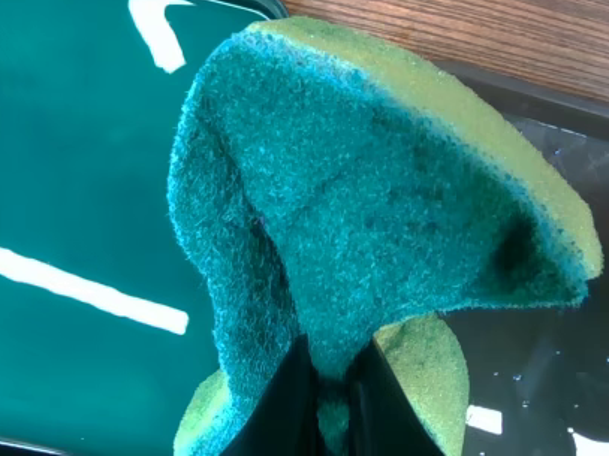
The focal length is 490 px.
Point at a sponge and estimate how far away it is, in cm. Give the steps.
Pixel: (374, 210)
Edge pixels: (260, 23), (384, 325)
Span in the image = sqrt((384 - 260)^2 + (325 - 23)^2) = 326 px
Physical span ≈ 5.3 cm
Distance from the camera = focal length * physical span / span in the image = 490 * 5.3 / 326 = 8.0 cm
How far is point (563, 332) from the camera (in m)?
0.24
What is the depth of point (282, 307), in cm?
8.9
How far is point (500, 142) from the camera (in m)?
0.08
